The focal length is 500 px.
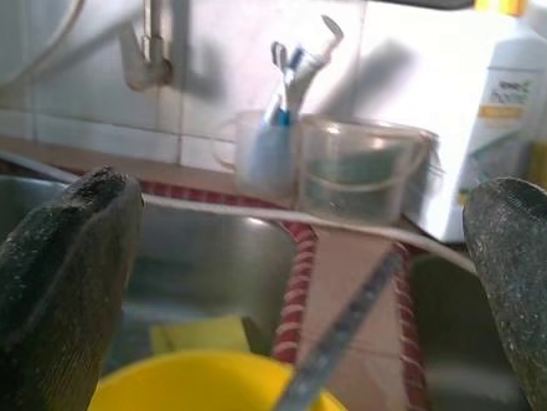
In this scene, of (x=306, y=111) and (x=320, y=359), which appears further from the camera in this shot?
(x=306, y=111)

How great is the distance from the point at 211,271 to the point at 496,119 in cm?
30.9

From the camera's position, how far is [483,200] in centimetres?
9.6

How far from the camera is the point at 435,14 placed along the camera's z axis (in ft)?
1.605

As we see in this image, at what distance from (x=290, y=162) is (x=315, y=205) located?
6.8 centimetres

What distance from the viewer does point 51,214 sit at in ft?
0.245

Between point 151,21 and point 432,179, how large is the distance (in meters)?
0.322

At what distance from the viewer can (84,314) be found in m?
0.074

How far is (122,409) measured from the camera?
7.54 inches

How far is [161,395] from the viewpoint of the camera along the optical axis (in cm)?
20.1

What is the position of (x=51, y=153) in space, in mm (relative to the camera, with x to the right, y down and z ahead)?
(-261, -61, 576)

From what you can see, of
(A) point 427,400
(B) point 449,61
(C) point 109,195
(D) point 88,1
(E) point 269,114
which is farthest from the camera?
(D) point 88,1

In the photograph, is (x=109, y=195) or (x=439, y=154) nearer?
(x=109, y=195)

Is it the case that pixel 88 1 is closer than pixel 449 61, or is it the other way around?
pixel 449 61

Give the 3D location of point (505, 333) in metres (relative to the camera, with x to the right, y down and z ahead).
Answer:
(0.039, 0.022, 0.088)

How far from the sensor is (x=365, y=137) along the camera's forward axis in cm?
42.3

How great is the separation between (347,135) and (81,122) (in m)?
0.341

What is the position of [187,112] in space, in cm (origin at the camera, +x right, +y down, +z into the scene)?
(-9.8, -10.7, 56.7)

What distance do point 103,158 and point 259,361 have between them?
435 millimetres

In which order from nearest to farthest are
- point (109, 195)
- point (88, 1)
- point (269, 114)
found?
1. point (109, 195)
2. point (269, 114)
3. point (88, 1)

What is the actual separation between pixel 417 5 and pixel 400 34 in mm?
31

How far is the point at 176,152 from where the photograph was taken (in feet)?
1.923

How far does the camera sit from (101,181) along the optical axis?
0.089 metres
